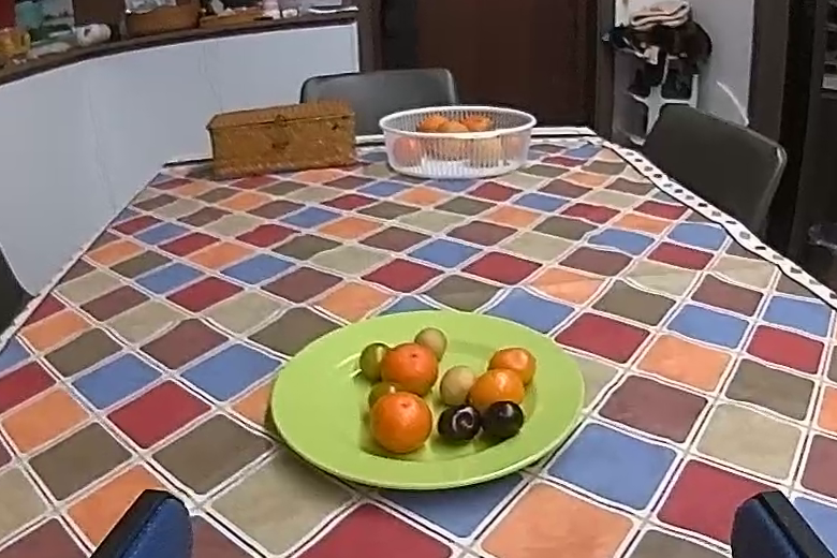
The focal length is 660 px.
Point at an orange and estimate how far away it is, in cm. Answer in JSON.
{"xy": [400, 420], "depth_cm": 41.4}
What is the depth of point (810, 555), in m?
0.078
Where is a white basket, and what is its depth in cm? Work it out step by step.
Position in the image: (417, 152)
Edge pixels: (384, 142), (529, 142)
Size in the image = 529 - 384 = 145 px
Real size ≈ 23.6 cm
Depth = focal length × real size / size in the image = 660 × 23.6 / 145 = 107.4 cm
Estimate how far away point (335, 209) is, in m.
0.901
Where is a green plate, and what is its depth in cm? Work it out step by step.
Position in the image: (322, 391)
Edge pixels: (270, 399), (584, 399)
Size in the image = 584 - 270 = 314 px
Real size ≈ 22.2 cm
Depth = focal length × real size / size in the image = 660 × 22.2 / 314 = 46.7 cm
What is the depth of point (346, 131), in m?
1.108
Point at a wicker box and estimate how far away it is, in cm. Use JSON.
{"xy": [305, 133], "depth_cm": 109.1}
